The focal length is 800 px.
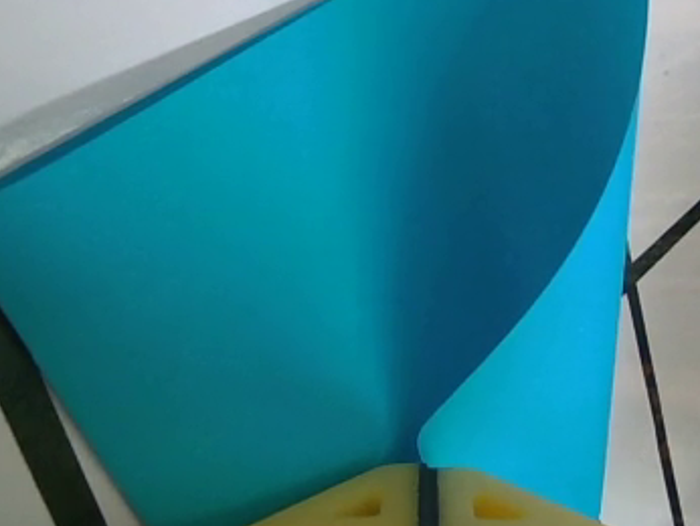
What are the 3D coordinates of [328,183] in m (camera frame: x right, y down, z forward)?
(-0.002, -0.009, 0.086)

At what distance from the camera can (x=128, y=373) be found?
0.08m

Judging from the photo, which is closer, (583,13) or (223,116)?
(223,116)

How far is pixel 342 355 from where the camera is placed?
0.09 metres

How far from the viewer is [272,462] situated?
8.4 cm

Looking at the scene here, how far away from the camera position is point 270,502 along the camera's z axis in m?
0.09

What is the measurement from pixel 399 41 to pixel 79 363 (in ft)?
0.16

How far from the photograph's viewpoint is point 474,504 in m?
0.08

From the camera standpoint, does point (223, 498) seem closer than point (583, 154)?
Yes

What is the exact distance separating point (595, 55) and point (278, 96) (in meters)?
0.05

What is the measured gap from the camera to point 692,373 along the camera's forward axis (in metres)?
0.16

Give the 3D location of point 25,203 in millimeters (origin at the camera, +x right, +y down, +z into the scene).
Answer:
(-27, -5, 69)

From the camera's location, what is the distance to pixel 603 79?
0.346 feet

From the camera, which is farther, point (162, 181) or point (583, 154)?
point (583, 154)

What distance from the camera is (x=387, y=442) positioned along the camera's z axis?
0.09 m

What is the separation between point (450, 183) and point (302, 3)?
0.03 m

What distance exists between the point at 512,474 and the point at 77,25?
75 millimetres

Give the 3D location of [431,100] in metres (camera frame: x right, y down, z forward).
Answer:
(0.010, -0.019, 0.094)

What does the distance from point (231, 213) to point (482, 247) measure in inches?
1.33

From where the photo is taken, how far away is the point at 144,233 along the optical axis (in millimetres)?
75
